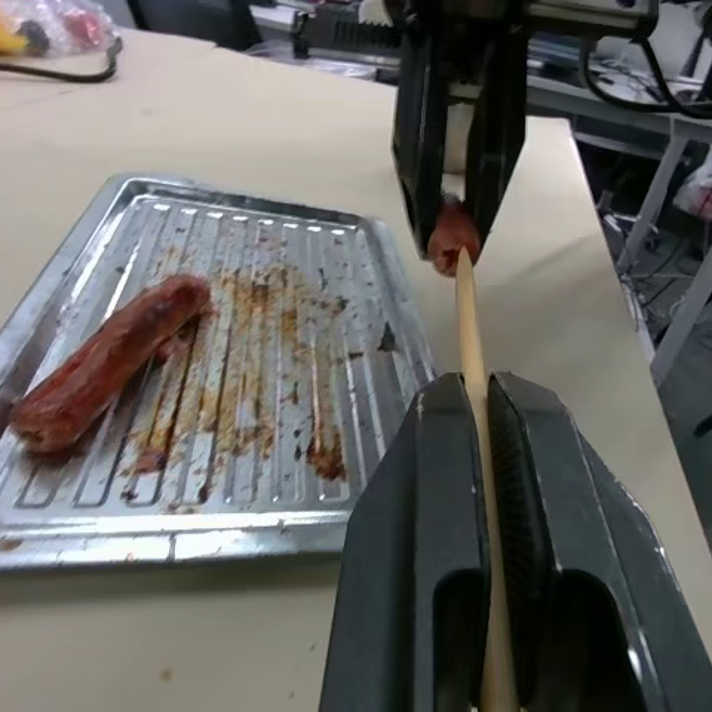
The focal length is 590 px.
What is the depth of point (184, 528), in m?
0.15
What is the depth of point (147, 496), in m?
0.16
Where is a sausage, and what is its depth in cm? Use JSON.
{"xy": [55, 414], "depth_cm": 15.9}
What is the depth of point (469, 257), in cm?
16.0
